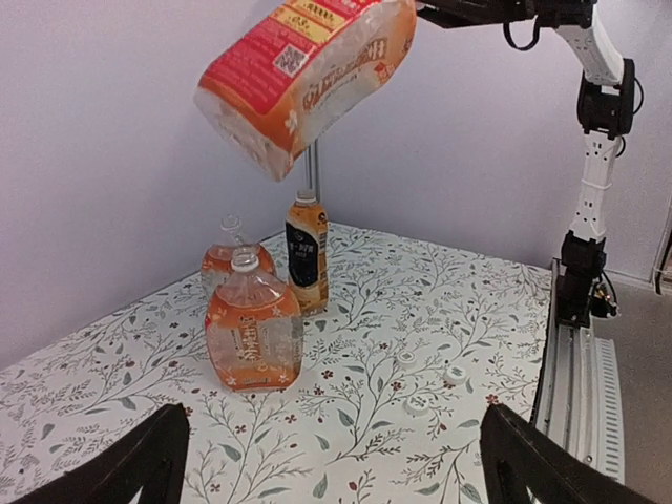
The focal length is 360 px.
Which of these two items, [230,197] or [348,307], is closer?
[348,307]

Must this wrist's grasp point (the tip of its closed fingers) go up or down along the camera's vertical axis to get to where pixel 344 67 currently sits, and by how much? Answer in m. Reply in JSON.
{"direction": "up", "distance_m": 0.144}

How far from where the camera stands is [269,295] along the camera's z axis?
38.9 cm

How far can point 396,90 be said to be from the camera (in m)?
0.89

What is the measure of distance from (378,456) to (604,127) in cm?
57.5

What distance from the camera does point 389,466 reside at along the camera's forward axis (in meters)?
0.33

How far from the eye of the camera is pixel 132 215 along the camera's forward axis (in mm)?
631

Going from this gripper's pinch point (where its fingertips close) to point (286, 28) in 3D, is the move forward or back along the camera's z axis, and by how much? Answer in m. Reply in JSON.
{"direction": "forward", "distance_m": 0.062}

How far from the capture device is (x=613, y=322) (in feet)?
1.73

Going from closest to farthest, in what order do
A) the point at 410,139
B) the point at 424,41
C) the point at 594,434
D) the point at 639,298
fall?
the point at 594,434 < the point at 639,298 < the point at 424,41 < the point at 410,139

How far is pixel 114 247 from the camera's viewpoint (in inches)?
23.98

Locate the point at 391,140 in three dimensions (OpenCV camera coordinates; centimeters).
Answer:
(16.0, -29.4, 94.4)

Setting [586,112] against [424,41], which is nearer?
[586,112]

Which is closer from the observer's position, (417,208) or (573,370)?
(573,370)

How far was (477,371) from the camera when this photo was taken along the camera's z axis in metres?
0.46

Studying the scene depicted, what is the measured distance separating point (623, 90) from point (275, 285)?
0.59m

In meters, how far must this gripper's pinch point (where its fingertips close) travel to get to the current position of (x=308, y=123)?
0.14

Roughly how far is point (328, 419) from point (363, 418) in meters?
0.04

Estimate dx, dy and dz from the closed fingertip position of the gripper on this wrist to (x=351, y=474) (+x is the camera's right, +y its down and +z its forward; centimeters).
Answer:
(1.9, 18.6, 23.1)

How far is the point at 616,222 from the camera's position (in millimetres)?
673

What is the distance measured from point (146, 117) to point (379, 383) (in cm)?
63.3

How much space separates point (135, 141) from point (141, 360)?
1.342 feet

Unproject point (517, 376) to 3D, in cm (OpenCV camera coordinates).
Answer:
(26.4, 18.5, 44.4)

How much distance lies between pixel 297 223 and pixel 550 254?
2.170 ft

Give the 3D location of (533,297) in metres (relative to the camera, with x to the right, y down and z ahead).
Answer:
(0.403, 0.101, 0.636)

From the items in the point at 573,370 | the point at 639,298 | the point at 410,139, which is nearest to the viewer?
the point at 573,370

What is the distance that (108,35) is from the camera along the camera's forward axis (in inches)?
19.16
